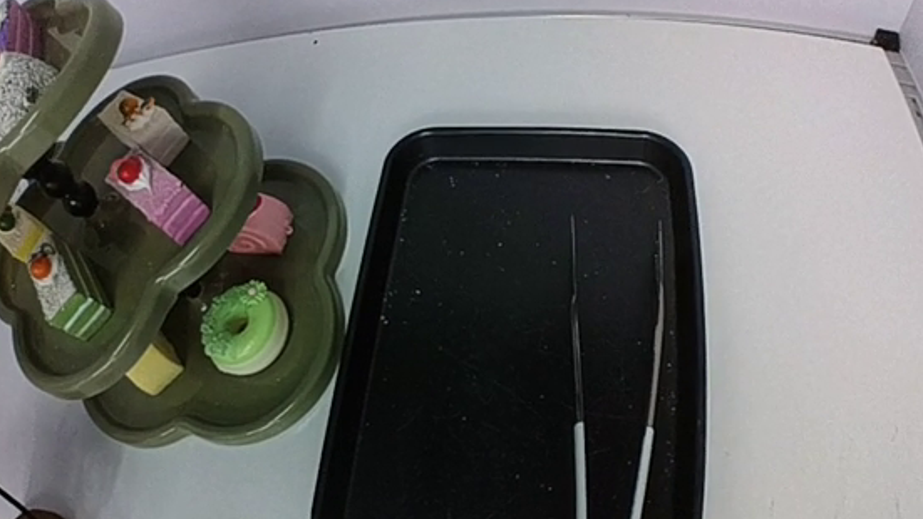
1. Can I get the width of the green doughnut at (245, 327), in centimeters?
6.8 centimeters
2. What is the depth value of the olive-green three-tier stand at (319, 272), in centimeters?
43.5 centimeters
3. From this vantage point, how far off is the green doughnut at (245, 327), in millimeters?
428 millimeters
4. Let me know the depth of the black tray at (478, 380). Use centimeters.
38.8 centimeters
